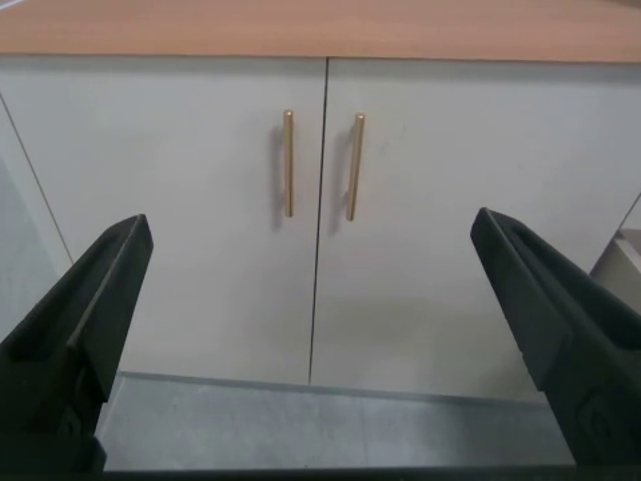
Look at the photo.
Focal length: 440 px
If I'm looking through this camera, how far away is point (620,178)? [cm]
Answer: approx. 58.0 cm
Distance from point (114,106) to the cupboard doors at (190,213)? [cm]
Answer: approx. 18.0 cm
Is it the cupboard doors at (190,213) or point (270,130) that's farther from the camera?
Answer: the cupboard doors at (190,213)
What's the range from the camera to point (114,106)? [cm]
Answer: approx. 52.3 cm
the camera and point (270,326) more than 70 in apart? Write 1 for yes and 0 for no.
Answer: 0
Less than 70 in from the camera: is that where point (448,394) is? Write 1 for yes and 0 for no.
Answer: 1
